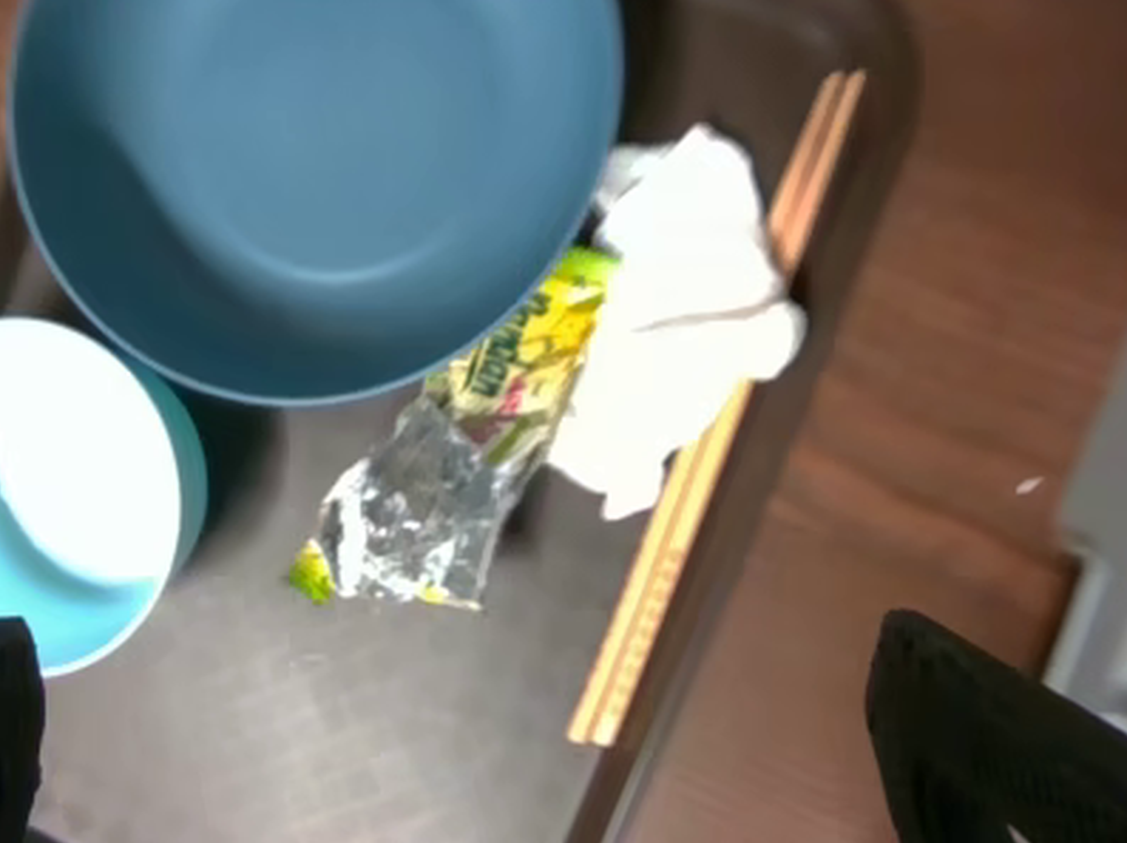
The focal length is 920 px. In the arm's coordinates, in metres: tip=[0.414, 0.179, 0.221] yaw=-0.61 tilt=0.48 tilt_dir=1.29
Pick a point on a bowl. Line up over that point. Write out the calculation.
Bowl: at (316, 72)
Where the gripper would land: (573, 481)
Gap right in the picture ≈ -0.094 m
Gap up in the picture ≈ 0.144 m
Picture right, in the arm's axes = (cos(yaw), sin(yaw)) = (cos(-0.61), sin(-0.61)) = (0.820, -0.573)
Picture up, in the arm's axes = (-sin(yaw), cos(yaw)) = (0.573, 0.820)
Move = gap right * picture right + gap up * picture up = -0.094 * (0.820, -0.573) + 0.144 * (0.573, 0.820) = (0.005, 0.172) m
Target = tip + move = (0.414, 0.179) + (0.005, 0.172) = (0.419, 0.351) m
Length of the move = sqrt(0.005^2 + 0.172^2) = 0.172 m
Lined up to begin with (within 0.02 m)? 0.172 >= 0.02, so no
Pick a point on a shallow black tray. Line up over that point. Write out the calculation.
Shallow black tray: at (296, 733)
Where the gripper would land: (573, 481)
Gap right in the picture ≈ -0.103 m
Gap up in the picture ≈ -0.099 m
Picture right, in the arm's axes = (cos(yaw), sin(yaw)) = (cos(-0.61), sin(-0.61)) = (0.820, -0.573)
Picture up, in the arm's axes = (-sin(yaw), cos(yaw)) = (0.573, 0.820)
Move = gap right * picture right + gap up * picture up = -0.103 * (0.820, -0.573) + (-0.099) * (0.573, 0.820) = (-0.141, -0.022) m
Target = tip + move = (0.414, 0.179) + (-0.141, -0.022) = (0.273, 0.157) m
Length of the move = sqrt((-0.141)^2 + (-0.022)^2) = 0.143 m
Lined up to begin with (within 0.02 m)? 0.143 >= 0.02, so no
